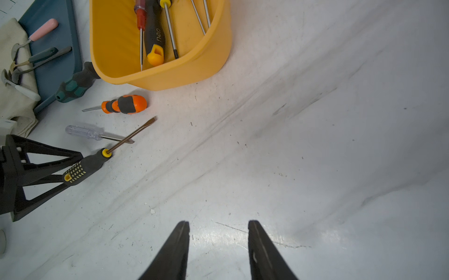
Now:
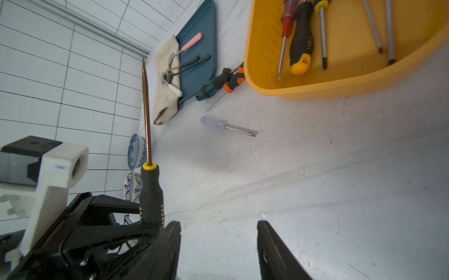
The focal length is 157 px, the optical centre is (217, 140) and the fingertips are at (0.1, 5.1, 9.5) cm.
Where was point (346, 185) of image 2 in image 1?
[206, 157]
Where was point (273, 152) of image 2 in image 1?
[152, 144]
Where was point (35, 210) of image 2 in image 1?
out of view
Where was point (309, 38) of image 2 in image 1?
[157, 31]
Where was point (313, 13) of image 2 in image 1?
[162, 11]
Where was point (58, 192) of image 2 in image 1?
out of view
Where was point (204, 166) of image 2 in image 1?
[85, 181]
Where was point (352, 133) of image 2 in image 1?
[204, 113]
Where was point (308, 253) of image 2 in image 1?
[190, 228]
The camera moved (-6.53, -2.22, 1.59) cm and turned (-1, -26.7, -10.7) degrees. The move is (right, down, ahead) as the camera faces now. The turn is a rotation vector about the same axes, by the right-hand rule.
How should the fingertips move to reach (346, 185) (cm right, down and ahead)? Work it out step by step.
Match in image 1: (206, 157)
Lens distortion: small
Corrected for the turn = (206, 157) rotated by (1, 26.7, 10.7) degrees = (279, 160)
Parallax in x = 279 − 346 = -67 px
Pixels from centre = 279 − 217 = 62 px
Depth = (focal length × move right − pixels from centre × move ahead) ÷ parallax = (157 × (-6.53) − 62 × 1.59) ÷ (-67) = (-1025.21 − 98.58) ÷ (-67) = -1123.79 ÷ (-67) = 16.8 cm
Right of the camera ≈ 13.8 cm
Down from the camera ≈ 4.6 cm
From the fingertips = (right, down, depth) − fingertips = (13.8, 4.6, 16.8) − (0.1, 5.1, 9.5) = (13.7, -0.5, 7.3) cm
Between the fingers? no
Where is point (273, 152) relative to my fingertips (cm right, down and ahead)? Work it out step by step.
Match in image 1: (152, 144)
Lens distortion: small
Corrected for the turn = (152, 144) rotated by (1, 26.7, 10.7) degrees = (229, 136)
Parallax in x = 229 − 273 = -44 px
Pixels from centre = 229 − 217 = 12 px
Depth = (focal length × move right − pixels from centre × move ahead) ÷ parallax = (157 × (-6.53) − 12 × 1.59) ÷ (-44) = (-1025.21 − 19.08) ÷ (-44) = -1044.29 ÷ (-44) = 23.7 cm
Right of the camera = (x − centre x) × depth ÷ focal length = (273 − 217) × 23.7 ÷ 157 = 8.5 cm
Down from the camera = (y − centre y) × depth ÷ focal length = (152 − 140) × 23.7 ÷ 157 = 1.8 cm
From the fingertips = (right, down, depth) − fingertips = (8.5, 1.8, 23.7) − (0.1, 5.1, 9.5) = (8.4, -3.3, 14.2) cm
Between the fingers? no
